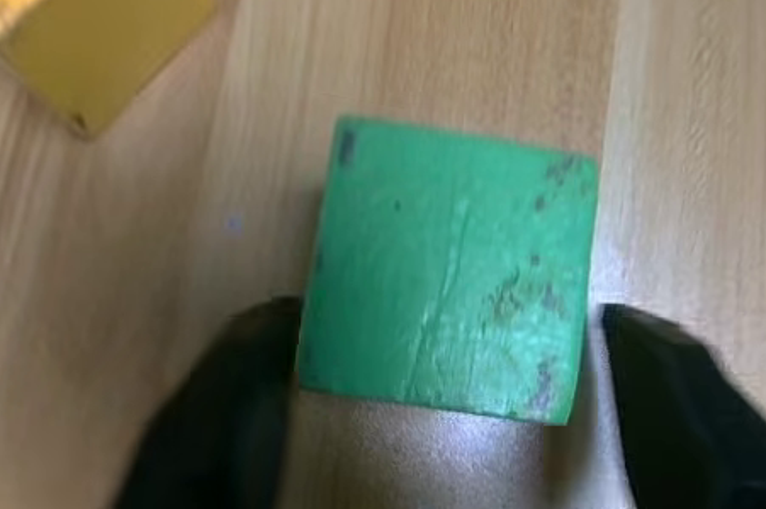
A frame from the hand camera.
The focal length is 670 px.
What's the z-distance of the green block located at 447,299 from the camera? That's 91mm.
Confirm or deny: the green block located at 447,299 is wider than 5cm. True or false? False
